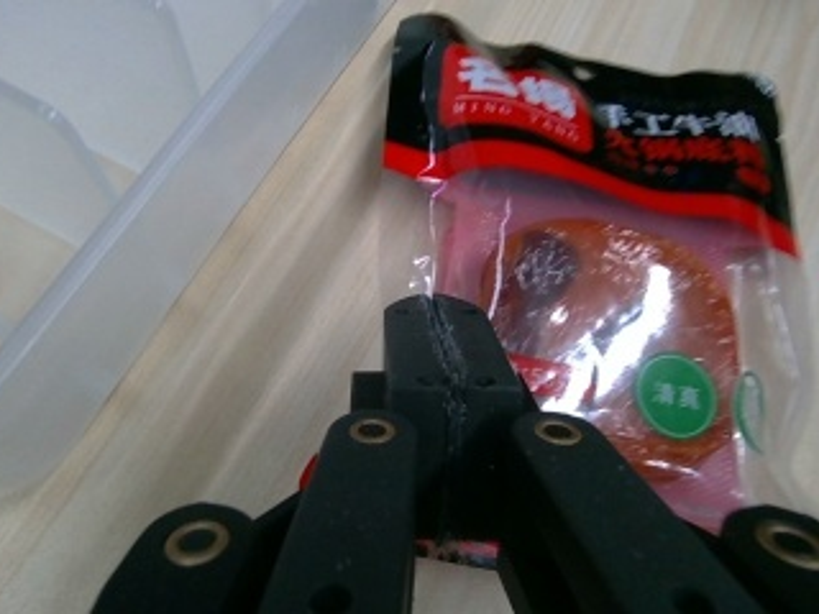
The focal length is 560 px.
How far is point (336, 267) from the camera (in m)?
0.143
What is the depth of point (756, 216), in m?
0.137
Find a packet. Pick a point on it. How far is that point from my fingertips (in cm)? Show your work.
Where the fingertips would meet: at (428, 344), depth ≈ 11.4 cm
Packet: at (597, 170), depth ≈ 13.8 cm
Forward = object depth - fingertip depth = 13.8 - 11.4 = 2.4 cm
Right of the fingertips ≈ 4.4 cm
Down from the fingertips ≈ -4.2 cm
Total distance = √(forward² + right² + down²) = √(2.4² + 4.4² + (-4.2)²) = 6.5 cm
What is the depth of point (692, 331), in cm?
11.6
